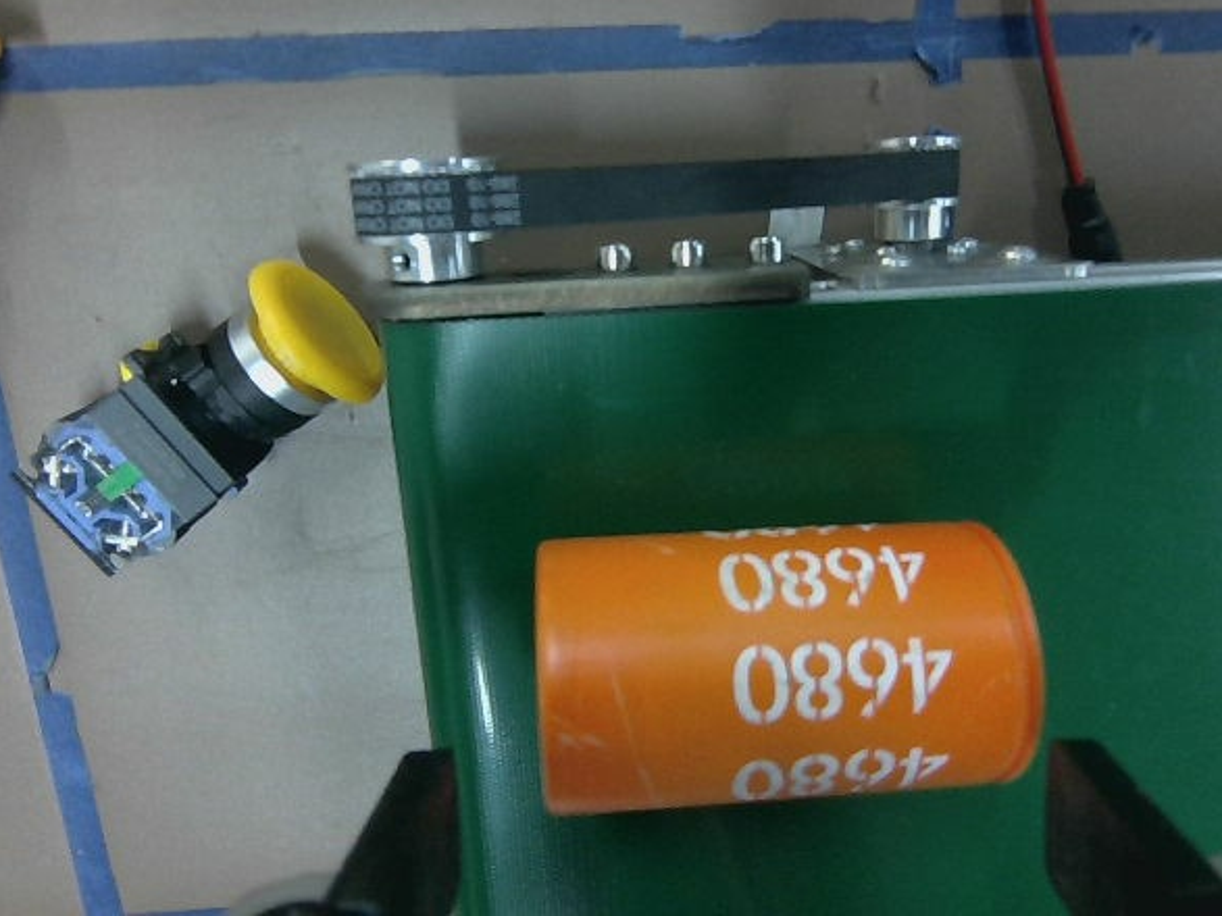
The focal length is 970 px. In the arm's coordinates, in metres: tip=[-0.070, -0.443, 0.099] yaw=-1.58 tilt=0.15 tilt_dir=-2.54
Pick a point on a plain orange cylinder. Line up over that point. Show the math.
Plain orange cylinder: at (771, 665)
Where the gripper would land: (742, 766)
Gap right in the picture ≈ 0.005 m
Gap up in the picture ≈ 0.020 m
Picture right, in the arm's axes = (cos(yaw), sin(yaw)) = (cos(-1.58), sin(-1.58)) = (-0.009, -1.000)
Picture up, in the arm's axes = (-sin(yaw), cos(yaw)) = (1.000, -0.009)
Move = gap right × picture right + gap up × picture up = 0.005 × (-0.009, -1.000) + 0.020 × (1.000, -0.009) = (0.020, -0.005) m
Target = tip + move = (-0.070, -0.443) + (0.020, -0.005) = (-0.050, -0.448) m
Length of the move = √(0.020² + (-0.005)²) = 0.021 m
Already lined up (within 0.02 m)? 0.021 ≥ 0.02, so no
